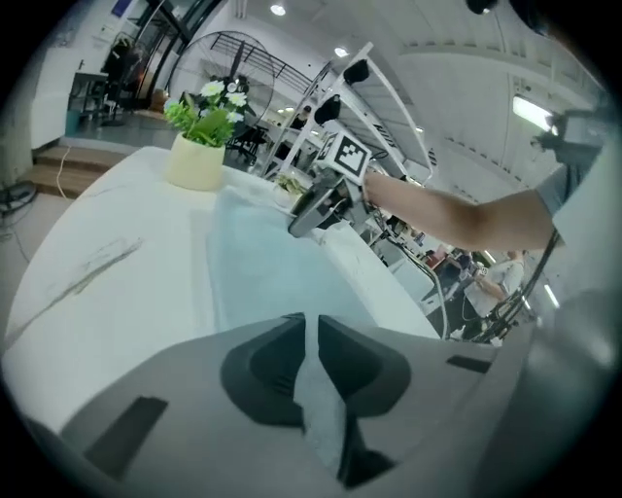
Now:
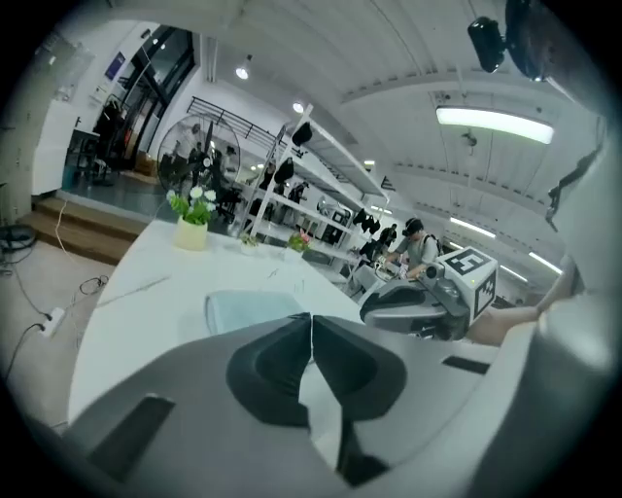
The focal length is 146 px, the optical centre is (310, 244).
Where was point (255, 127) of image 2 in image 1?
[288, 68]
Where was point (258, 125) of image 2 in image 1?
[292, 66]
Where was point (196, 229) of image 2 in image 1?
[204, 154]
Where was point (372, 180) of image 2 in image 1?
[422, 147]
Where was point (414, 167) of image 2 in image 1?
[465, 148]
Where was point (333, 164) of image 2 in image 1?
[382, 119]
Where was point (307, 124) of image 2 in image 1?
[364, 61]
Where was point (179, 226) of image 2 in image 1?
[174, 151]
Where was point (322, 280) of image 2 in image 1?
[372, 258]
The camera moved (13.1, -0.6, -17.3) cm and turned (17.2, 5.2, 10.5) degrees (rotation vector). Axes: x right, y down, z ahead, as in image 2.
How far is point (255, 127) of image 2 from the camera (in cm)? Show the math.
In image 1: (288, 68)
Lens distortion: too large to triangulate
Depth: about 528.0 cm
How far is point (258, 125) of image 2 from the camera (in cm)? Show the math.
In image 1: (292, 66)
Lens distortion: too large to triangulate
Depth: about 527.7 cm
